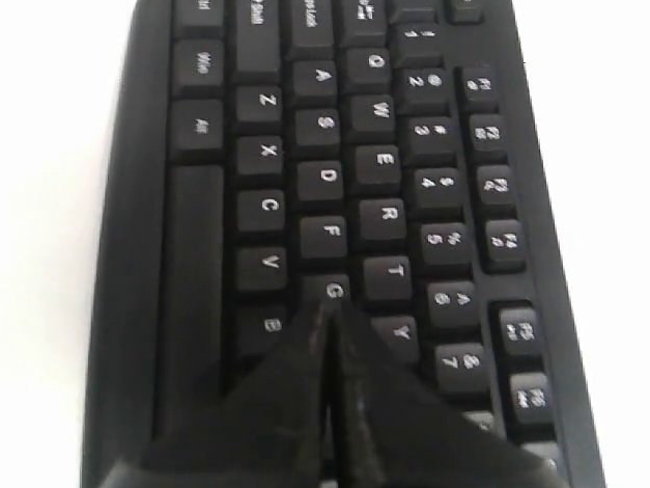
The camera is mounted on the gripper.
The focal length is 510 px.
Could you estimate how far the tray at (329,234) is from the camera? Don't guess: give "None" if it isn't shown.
None
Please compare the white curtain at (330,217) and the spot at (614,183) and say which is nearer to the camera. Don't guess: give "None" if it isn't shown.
None
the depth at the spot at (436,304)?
15.3 centimeters
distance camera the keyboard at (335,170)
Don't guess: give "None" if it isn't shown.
16.2 centimeters
